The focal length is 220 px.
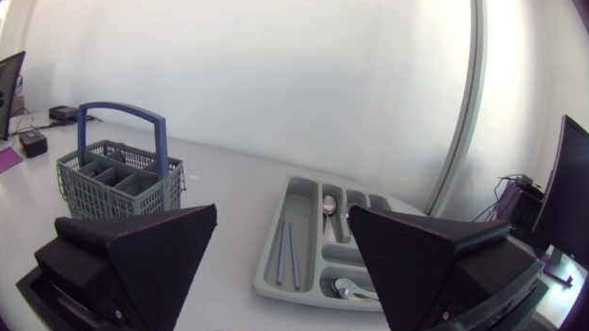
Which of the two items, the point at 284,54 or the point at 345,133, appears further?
the point at 345,133

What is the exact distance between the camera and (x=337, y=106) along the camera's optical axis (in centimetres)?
75.4

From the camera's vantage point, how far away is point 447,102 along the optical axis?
2.409 feet

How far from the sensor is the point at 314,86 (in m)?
0.730

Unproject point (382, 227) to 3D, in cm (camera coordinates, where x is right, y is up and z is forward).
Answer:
(3.6, -2.6, 8.1)

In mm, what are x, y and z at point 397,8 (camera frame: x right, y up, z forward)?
(414, 608, 611)

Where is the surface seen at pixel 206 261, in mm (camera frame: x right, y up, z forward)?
(-137, -154, 302)

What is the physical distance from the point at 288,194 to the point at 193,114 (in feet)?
1.662

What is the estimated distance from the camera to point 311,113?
764 millimetres

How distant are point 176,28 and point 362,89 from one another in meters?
0.770

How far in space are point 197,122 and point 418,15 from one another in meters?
1.003

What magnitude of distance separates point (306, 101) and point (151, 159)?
55.8cm

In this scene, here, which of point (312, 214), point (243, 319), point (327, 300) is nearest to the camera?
point (243, 319)

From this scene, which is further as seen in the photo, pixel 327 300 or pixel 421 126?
pixel 421 126

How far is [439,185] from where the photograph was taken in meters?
0.628

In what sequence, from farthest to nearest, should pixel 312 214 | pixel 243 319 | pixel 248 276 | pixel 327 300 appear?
pixel 312 214
pixel 248 276
pixel 327 300
pixel 243 319

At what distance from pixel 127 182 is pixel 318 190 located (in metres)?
0.407

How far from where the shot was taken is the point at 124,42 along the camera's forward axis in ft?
2.081

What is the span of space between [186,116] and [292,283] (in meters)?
0.730

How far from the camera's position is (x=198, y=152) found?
71.1cm

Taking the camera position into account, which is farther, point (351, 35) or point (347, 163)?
point (347, 163)

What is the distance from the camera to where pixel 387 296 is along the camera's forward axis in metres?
0.072

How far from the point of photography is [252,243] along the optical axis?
375mm
